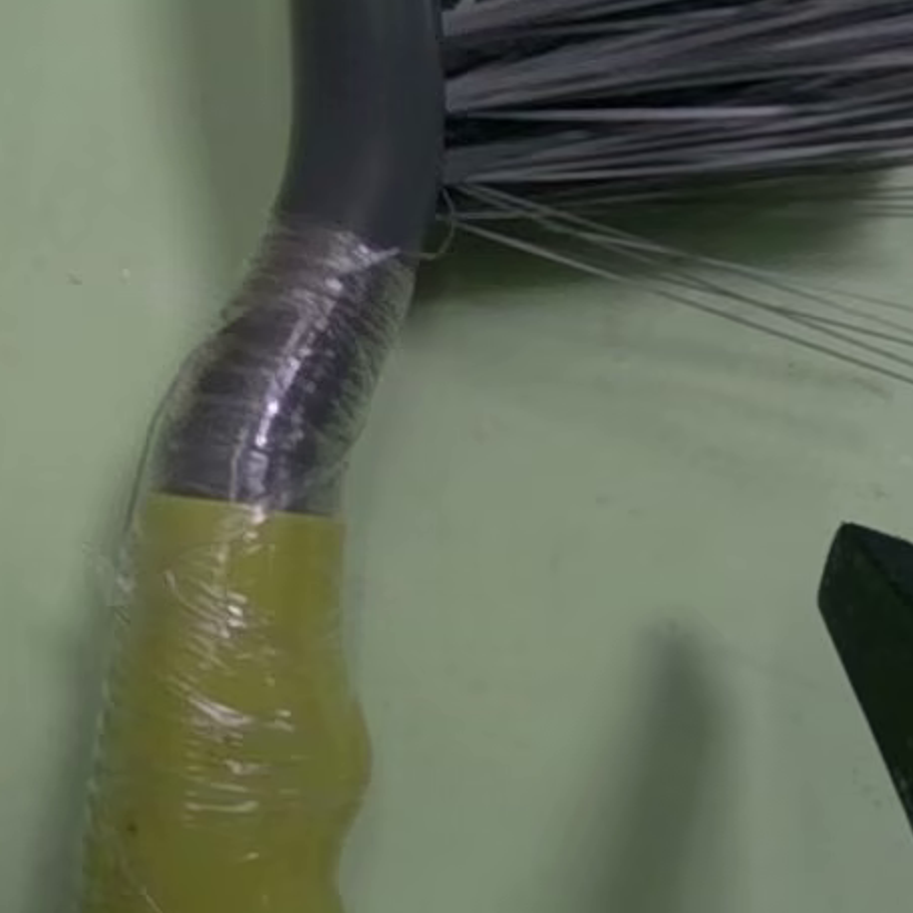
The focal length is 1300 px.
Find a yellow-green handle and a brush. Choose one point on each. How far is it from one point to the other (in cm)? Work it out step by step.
Yellow-green handle: pixel (235, 757), depth ≈ 12.6 cm
Brush: pixel (609, 41), depth ≈ 13.0 cm
Difference across the image ≈ 8.1 cm
Depth difference = 13.0 − 12.6 = 0.4 cm
Straight-line distance = √(difference across the image² + depth difference²) = √(8.1² + 0.4²) = 8.1 cm
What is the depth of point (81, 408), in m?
0.158
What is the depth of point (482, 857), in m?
0.154
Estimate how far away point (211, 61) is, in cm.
15.7
